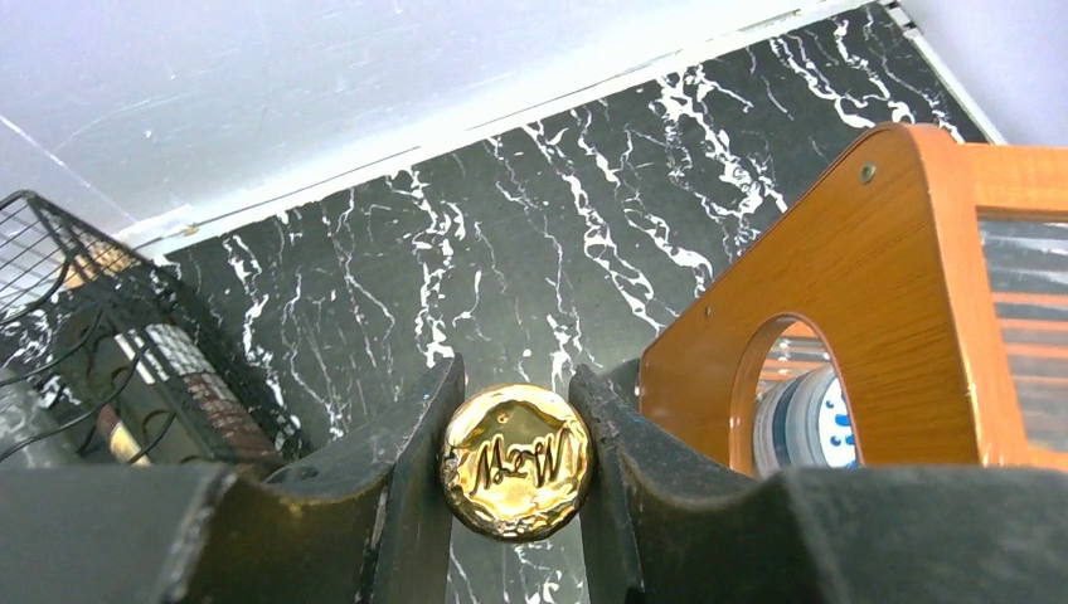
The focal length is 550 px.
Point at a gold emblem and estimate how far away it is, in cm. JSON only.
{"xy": [516, 452], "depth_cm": 10.5}
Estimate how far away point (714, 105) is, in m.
0.505
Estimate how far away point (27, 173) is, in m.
0.365
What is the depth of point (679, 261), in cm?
45.6
